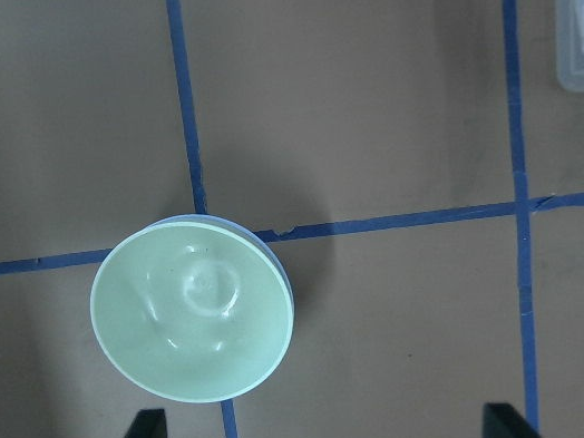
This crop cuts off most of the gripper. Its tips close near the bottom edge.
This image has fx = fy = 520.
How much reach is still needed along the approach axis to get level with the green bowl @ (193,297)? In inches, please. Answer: 9.6 in.
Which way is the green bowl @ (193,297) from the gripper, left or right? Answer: Left.
